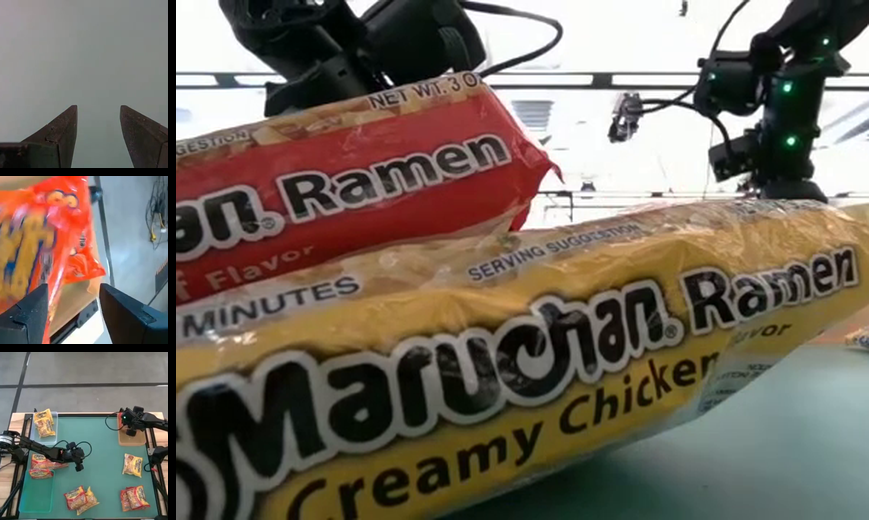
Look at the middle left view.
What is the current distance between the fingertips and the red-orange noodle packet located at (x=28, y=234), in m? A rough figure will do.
0.10 m.
